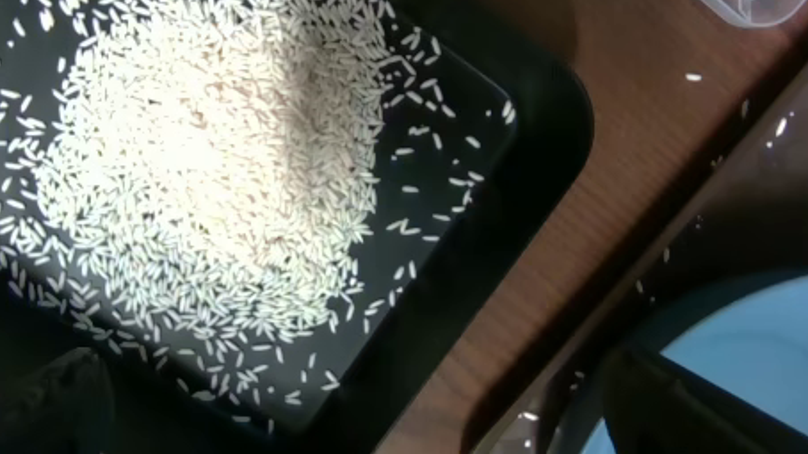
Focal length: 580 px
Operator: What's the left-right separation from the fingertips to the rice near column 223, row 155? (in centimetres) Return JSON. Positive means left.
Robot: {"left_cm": 4.6}
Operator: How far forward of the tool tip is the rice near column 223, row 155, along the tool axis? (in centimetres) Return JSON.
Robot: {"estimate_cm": 12.1}
